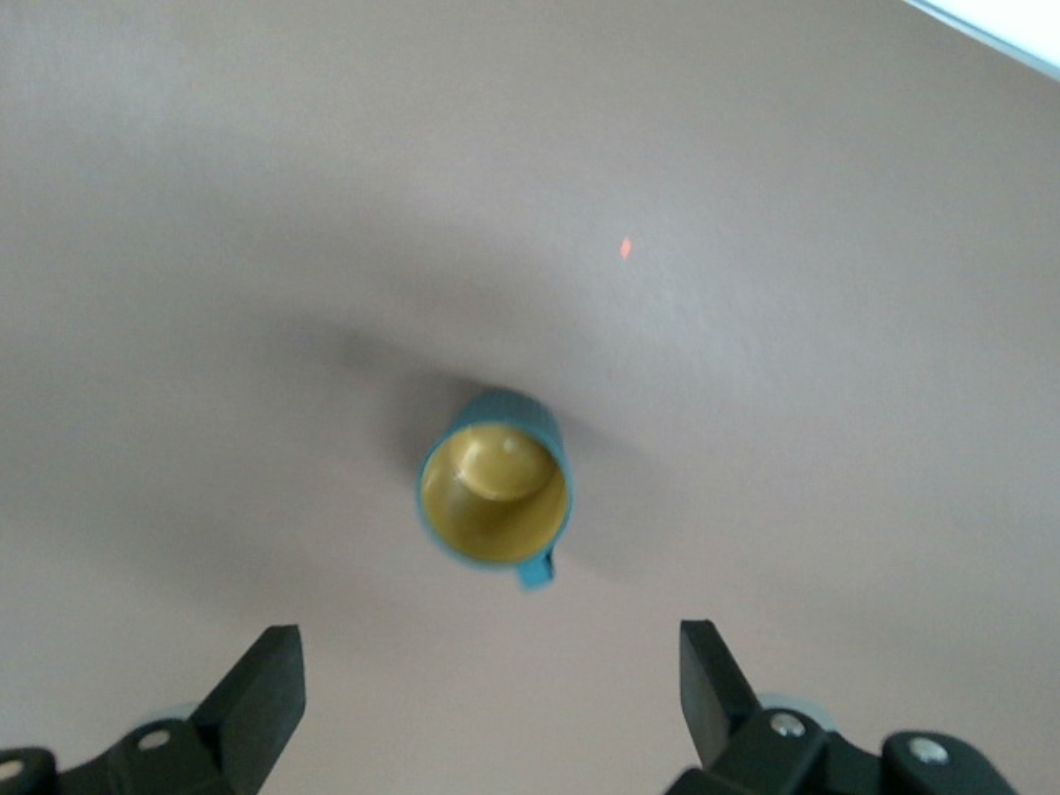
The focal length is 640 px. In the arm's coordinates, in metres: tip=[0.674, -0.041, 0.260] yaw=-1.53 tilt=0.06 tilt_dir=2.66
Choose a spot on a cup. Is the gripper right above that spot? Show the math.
Cup: at (494, 492)
Spot straight below the gripper: (525, 426)
Gap right in the image ≈ -0.021 m
Gap up in the image ≈ -0.044 m
Image right, in the arm's axes = (cos(yaw), sin(yaw)) = (cos(-1.53), sin(-1.53)) = (0.041, -0.999)
Image up, in the arm's axes = (-sin(yaw), cos(yaw)) = (0.999, 0.041)
Move = gap right · image right + gap up · image up = -0.021 · (0.041, -0.999) + (-0.044) · (0.999, 0.041) = (-0.045, 0.019) m
Target = tip + move = (0.674, -0.041) + (-0.045, 0.019) = (0.629, -0.022) m
Distance to move = √((-0.045)² + 0.019²) = 0.049 m
Lined up (within 0.02 m)? 0.049 ≥ 0.02, so no
